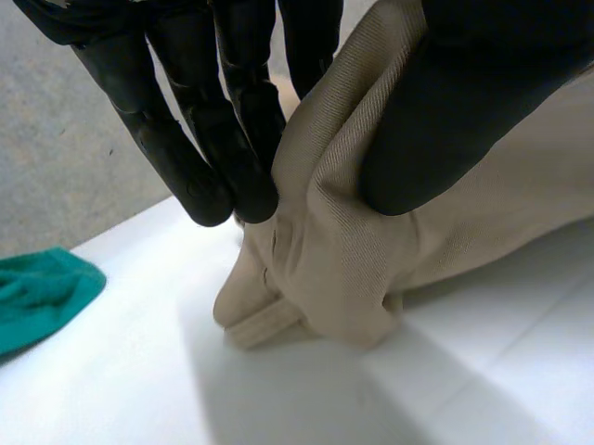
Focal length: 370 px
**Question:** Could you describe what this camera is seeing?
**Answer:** A black robotic hand is gripping a bunched piece of beige fabric over a smooth white surface. Part of a teal-green cloth shows at the left edge, and a speckled grey surface lies beyond the white one.

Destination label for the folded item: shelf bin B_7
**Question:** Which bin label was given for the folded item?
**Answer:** The folded item should go in shelf bin B_7.

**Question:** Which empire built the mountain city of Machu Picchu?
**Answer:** The Inca Empire

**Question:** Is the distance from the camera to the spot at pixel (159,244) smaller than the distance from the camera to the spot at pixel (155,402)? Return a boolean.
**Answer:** false

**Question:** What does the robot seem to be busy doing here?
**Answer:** Handling or folding fabric

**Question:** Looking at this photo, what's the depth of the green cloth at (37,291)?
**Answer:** approximately 30.4 cm

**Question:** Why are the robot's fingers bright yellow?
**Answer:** The fingers aren't yellow; they are black.

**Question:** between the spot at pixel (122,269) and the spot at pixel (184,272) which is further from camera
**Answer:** the spot at pixel (122,269)

